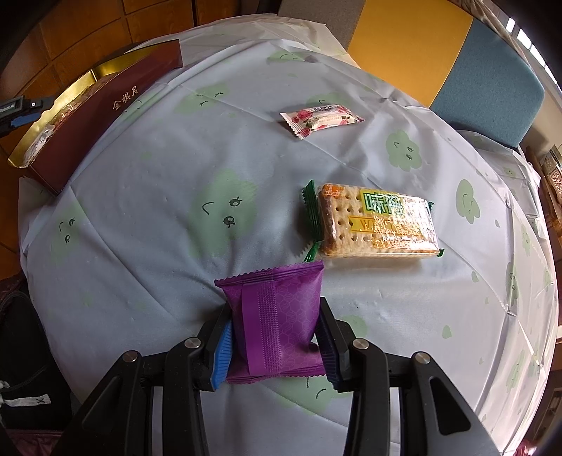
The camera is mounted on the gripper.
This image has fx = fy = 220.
> What distance is point (158,186) from the camera at?
(A) 5.0 cm
(B) 7.1 cm
(C) 14.2 cm
(D) 10.0 cm
(C) 14.2 cm
> What distance is point (247,355) from the camera at?
(A) 5.8 cm
(B) 8.9 cm
(C) 13.7 cm
(D) 21.1 cm
(B) 8.9 cm
> What distance is point (304,213) from the camera at?
(A) 7.5 cm
(B) 14.4 cm
(C) 27.6 cm
(B) 14.4 cm
> What distance is point (326,66) from the camera at?
(A) 22.4 cm
(B) 43.3 cm
(C) 83.6 cm
(A) 22.4 cm
> What distance is point (231,175) from the camera at?
(A) 27.1 cm
(B) 15.0 cm
(B) 15.0 cm
